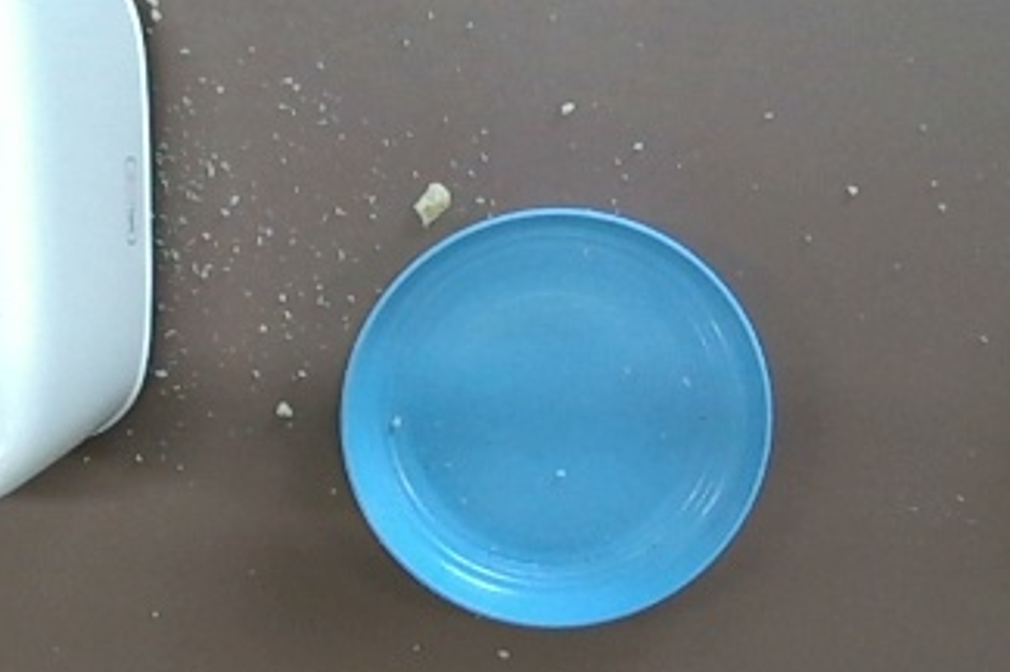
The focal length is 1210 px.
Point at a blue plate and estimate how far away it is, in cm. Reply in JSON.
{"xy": [557, 409], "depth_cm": 57.0}
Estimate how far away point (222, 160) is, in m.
0.560
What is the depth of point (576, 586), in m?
0.577
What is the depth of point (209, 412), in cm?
58.3
